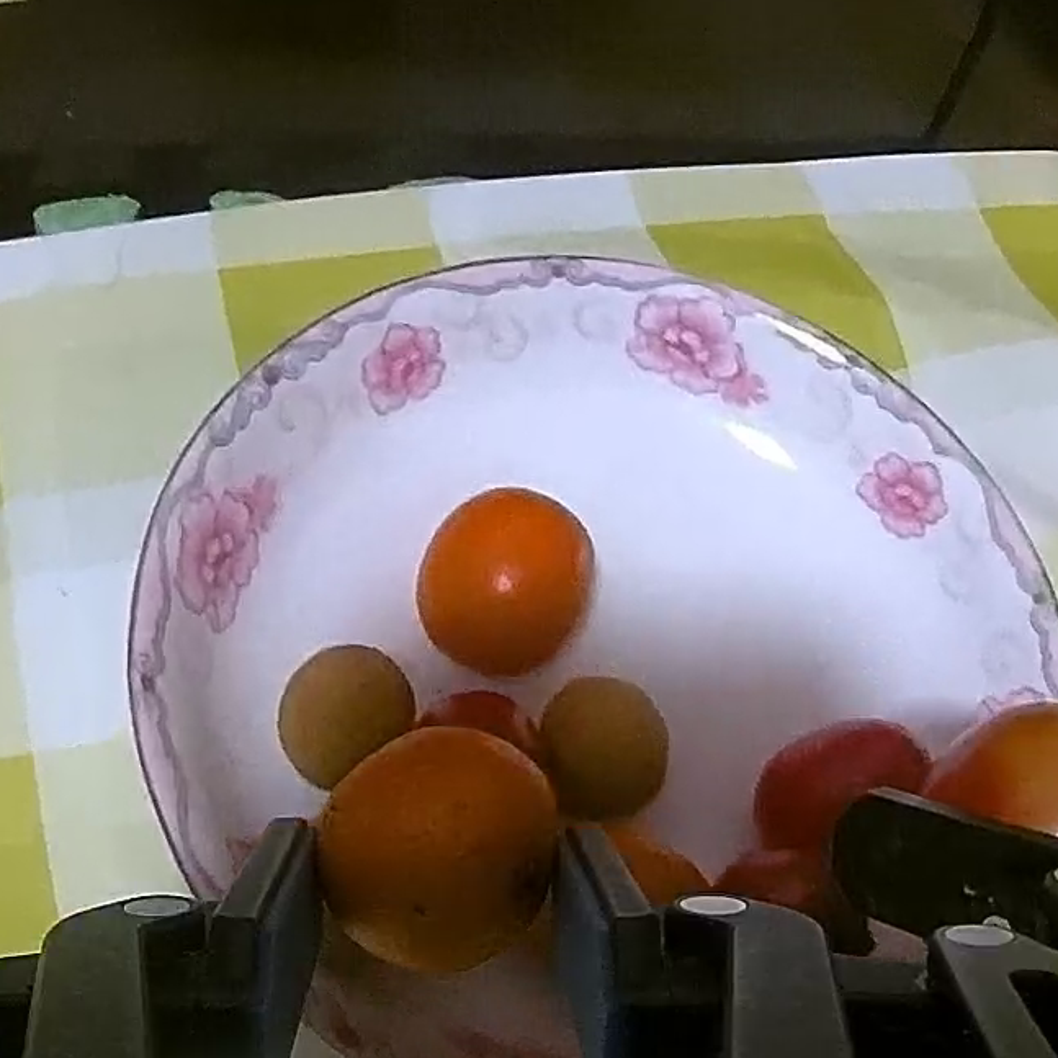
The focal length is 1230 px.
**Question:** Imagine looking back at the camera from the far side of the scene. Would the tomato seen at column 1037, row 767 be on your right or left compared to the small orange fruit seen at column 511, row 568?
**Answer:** Left.

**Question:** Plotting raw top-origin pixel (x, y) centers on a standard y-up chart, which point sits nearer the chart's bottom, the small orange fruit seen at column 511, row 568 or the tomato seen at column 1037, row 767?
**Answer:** The small orange fruit.

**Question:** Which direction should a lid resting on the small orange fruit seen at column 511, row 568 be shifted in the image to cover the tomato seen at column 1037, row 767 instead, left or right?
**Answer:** Right.

